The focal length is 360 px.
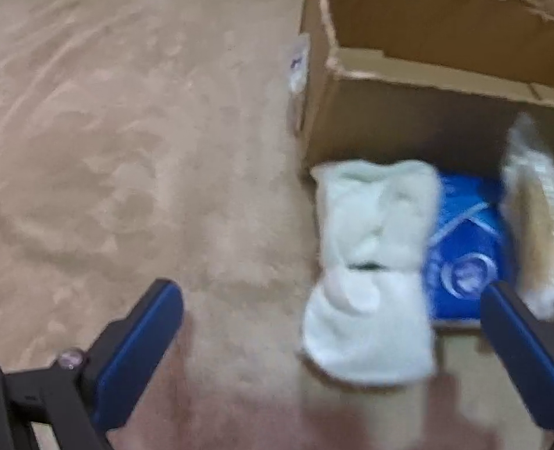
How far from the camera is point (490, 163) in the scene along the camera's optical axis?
15.1 centimetres

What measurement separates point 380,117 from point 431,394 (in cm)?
11.9

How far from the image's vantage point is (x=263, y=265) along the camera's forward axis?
15.4 cm

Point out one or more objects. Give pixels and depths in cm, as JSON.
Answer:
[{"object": "rolled pale fluffy towel", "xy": [372, 267], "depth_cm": 12.3}, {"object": "flat glossy blue packet", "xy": [465, 250], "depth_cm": 13.7}, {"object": "round tan plush-covered bed", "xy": [87, 134], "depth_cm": 18.6}]

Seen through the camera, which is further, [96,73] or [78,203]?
[96,73]

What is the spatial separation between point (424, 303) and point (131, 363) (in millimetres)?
98

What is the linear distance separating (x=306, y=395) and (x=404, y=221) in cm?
7.9

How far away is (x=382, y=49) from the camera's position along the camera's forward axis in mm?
218

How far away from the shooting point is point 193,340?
140mm

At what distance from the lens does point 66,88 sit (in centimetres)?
20.6

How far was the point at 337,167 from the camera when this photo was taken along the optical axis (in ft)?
0.468

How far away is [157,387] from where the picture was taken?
0.131 meters

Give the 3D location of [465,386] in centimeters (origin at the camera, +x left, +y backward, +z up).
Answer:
(-8.0, -13.2, -7.5)

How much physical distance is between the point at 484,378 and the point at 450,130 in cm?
11.4

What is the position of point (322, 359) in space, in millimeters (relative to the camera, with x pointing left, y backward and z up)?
(-15, -120, -48)

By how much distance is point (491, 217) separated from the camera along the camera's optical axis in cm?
14.1

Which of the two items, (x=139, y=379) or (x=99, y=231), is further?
(x=99, y=231)

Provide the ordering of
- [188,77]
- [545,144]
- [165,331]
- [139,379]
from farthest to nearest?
1. [188,77]
2. [545,144]
3. [165,331]
4. [139,379]
